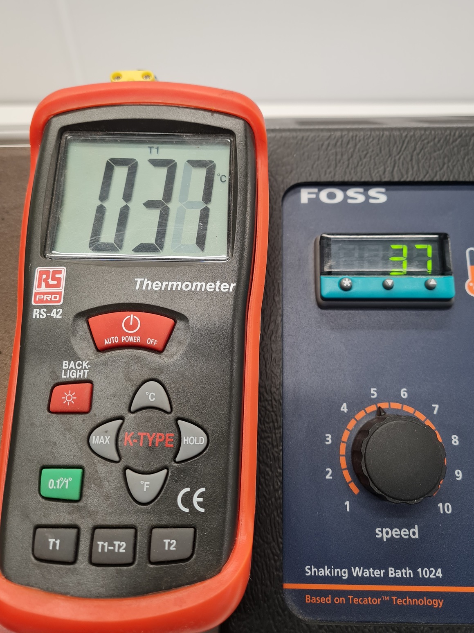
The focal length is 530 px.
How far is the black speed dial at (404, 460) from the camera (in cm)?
17.2
